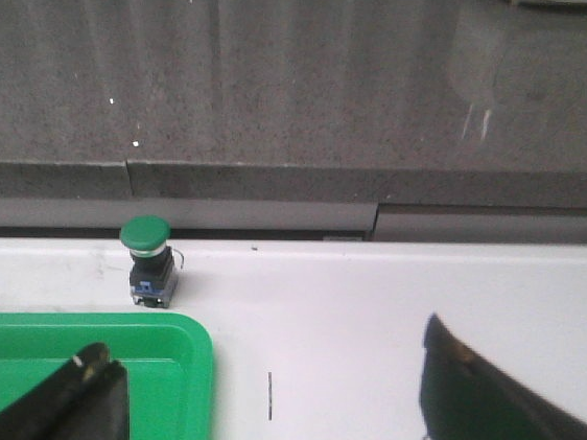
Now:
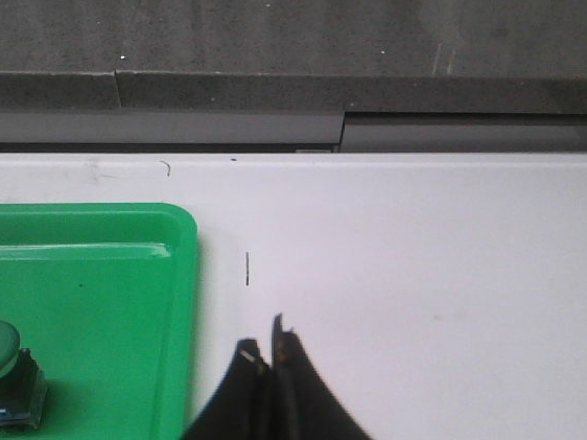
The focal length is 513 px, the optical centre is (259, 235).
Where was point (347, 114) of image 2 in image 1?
[382, 205]
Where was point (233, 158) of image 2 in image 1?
[254, 246]
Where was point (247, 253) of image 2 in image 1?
[269, 374]
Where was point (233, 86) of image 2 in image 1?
[256, 176]
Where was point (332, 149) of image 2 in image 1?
[364, 237]
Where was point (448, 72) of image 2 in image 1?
[499, 163]
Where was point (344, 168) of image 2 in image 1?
[377, 263]
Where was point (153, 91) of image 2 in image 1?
[167, 181]
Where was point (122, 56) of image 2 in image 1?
[135, 143]
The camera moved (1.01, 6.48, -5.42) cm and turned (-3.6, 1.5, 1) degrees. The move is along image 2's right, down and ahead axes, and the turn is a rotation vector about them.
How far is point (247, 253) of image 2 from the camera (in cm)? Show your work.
Same point in image 1: (269, 374)
Lens distortion: small
Corrected for the turn = (269, 374) rotated by (3.6, -1.5, -1) degrees = (258, 340)
Disparity in y = 340 - 253 = 87 px
Pixels from centre = 340 - 235 = 105 px
Depth = (focal length * move down - pixels from centre * move ahead) / disparity = (513 * 6.48 - 105 * (-5.42)) / 87 = (3324.24 - (-569.1)) / 87 = 3893.34 / 87 = 44.8 cm
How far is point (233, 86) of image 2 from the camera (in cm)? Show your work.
Same point in image 1: (256, 176)
Lens distortion: small
Corrected for the turn = (256, 176) rotated by (3.6, -1.5, -1) degrees = (241, 143)
Disparity in y = 143 - 86 = 57 px
Pixels from centre = 143 - 235 = -92 px
Depth = (focal length * move down - pixels from centre * move ahead) / disparity = (513 * 6.48 - (-92) * (-5.42)) / 57 = (3324.24 - 498.64) / 57 = 2825.6 / 57 = 49.6 cm
